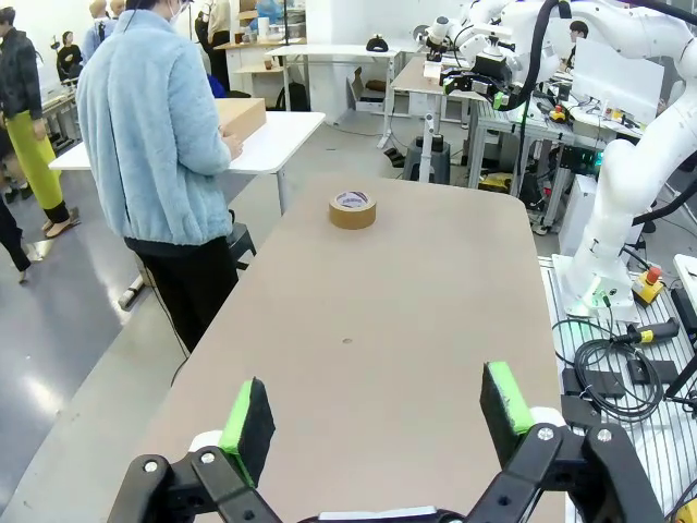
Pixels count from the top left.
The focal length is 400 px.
(1) How far from the camera would you say the spot at [185, 134] is, in cm?
Solution: It's roughly 74.9 centimeters from the lens.
(2) Give me the depth of the spot at [606, 320]. Measure in cm.
Solution: Its depth is about 82.6 centimeters.
(3) How far is the spot at [32, 319] located from the spot at [602, 80], in cm?
Solution: Estimated: 366.8 centimeters.
(4) Report the depth value at the spot at [32, 319]. Measure in cm.
Solution: Roughly 180.8 centimeters.
(5) how about the spot at [334, 221], is it farther than 40 centimeters from the camera
Solution: yes
(6) distance camera the spot at [422, 15]
Measure in cm.
Solution: It's 376.2 centimeters away.
(7) For this image, determine the depth of the spot at [602, 80]. Measure in cm.
Solution: I'd say 178.5 centimeters.
